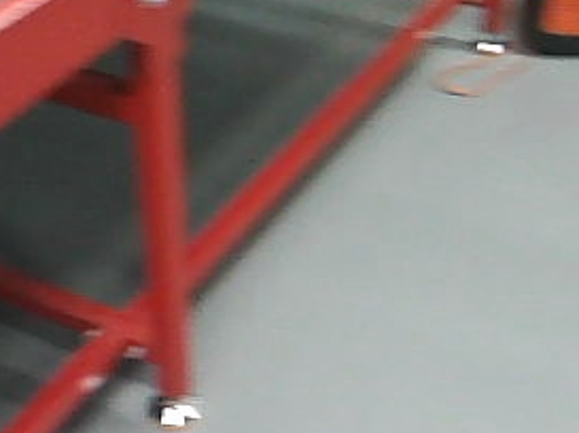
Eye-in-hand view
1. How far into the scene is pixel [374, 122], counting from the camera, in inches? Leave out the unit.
90.5
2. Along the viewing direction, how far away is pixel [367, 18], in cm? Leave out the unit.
270.6
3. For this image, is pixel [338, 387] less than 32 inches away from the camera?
no
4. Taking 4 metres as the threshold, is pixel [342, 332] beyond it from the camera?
no
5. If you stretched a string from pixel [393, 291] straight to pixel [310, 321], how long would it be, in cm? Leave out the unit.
16.2
